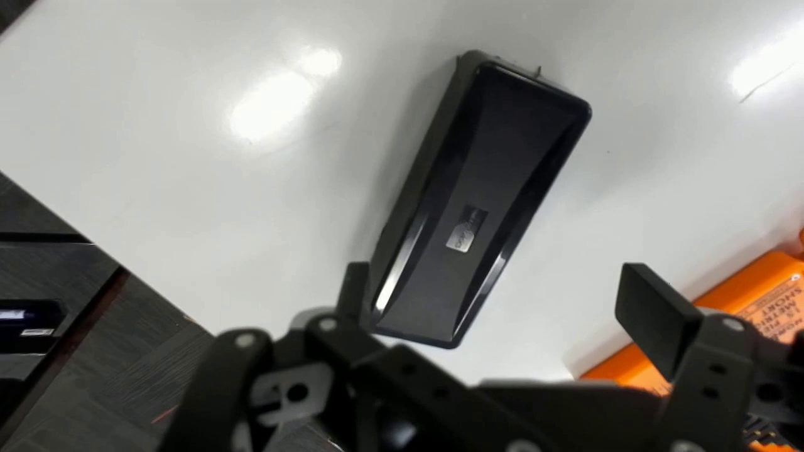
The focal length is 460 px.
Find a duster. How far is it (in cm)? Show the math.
Pixel: (481, 194)
Edges: (404, 182), (523, 234)
Apparent size = √((523 − 404)² + (234 − 182)²) = 130 px
True size ≈ 5.6 cm
Distance = focal length × true size / apparent size = 460 × 5.6 / 130 = 19.8 cm
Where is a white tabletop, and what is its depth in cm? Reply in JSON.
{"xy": [195, 208], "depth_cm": 19.9}
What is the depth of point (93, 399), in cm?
140.8
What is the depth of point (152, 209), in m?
0.197
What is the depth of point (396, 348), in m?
0.098
